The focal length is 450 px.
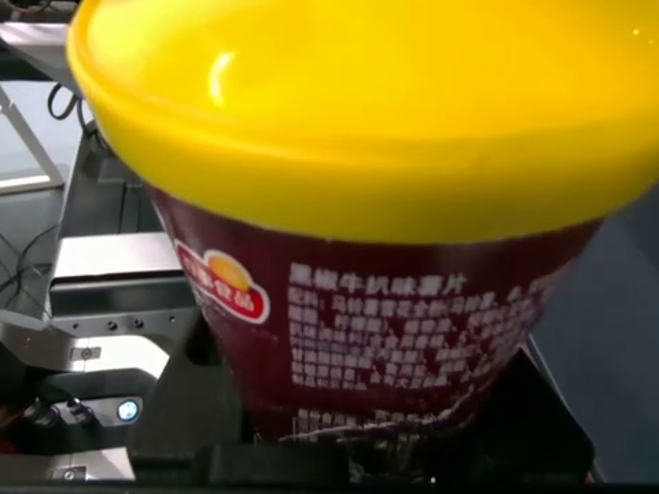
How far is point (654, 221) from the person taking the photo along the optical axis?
0.361 m

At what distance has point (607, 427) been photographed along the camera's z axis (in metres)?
0.266

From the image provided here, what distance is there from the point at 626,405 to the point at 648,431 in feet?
0.051

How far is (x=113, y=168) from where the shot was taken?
1.641 feet

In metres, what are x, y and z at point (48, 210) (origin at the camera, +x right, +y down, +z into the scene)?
(-1.023, -0.133, 1.576)

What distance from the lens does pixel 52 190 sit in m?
1.633

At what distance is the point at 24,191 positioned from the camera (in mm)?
1631

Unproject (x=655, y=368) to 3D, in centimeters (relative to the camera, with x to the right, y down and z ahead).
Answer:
(19.8, 7.4, 29.0)

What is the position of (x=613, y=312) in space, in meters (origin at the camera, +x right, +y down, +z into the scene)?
(0.186, 0.043, 0.311)

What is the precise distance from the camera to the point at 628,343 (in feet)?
0.980

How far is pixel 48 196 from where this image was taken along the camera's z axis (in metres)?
1.613

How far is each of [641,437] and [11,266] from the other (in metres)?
1.688

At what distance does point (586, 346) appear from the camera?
29.5 centimetres

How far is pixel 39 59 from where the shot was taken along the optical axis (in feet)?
1.283
